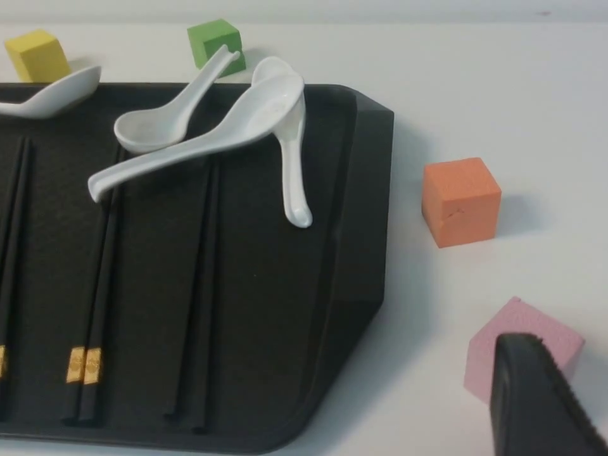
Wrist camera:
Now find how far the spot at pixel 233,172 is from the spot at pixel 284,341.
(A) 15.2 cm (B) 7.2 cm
A
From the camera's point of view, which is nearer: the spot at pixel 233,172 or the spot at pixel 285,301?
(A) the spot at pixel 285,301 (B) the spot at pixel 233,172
A
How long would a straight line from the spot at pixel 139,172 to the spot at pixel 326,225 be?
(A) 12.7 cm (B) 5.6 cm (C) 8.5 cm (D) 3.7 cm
A
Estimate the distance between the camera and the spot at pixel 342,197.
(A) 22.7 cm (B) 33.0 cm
B
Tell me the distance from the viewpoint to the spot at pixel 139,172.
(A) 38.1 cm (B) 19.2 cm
A
